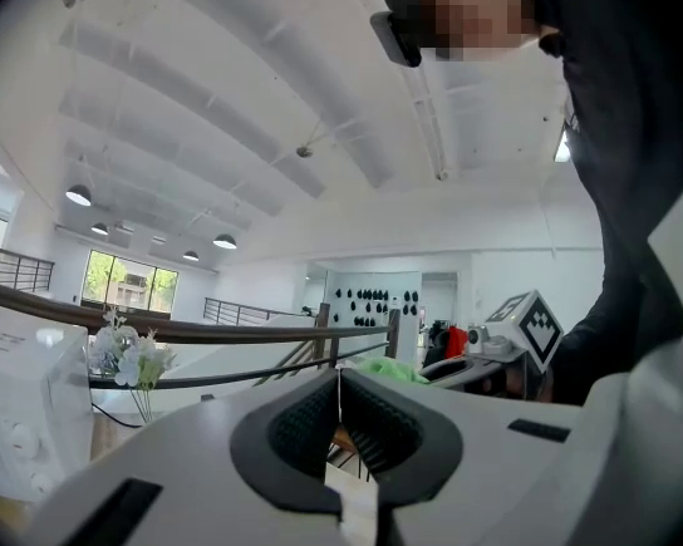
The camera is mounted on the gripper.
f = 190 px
Pixel (200,271) lies at roughly 5.53 meters from the camera.
Of pixel (399,281) and pixel (294,318), nearest the camera position is pixel (294,318).
The straight-line distance between pixel (294,318) and pixel (200,271) is 4.77 meters.
Looking at pixel (244,250) and pixel (327,230), the camera sits closer to pixel (327,230).
The camera sees pixel (314,197) at a depth of 3.93 meters.
